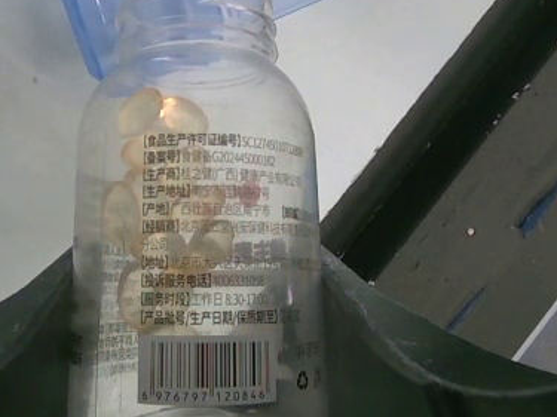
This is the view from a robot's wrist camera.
Measured across, the barcode comes to 0.01 m.
Judging by eye, the barcode is 0.10 m from the camera.
Based on the photo, the length of the barcode is estimated at 0.02 m.
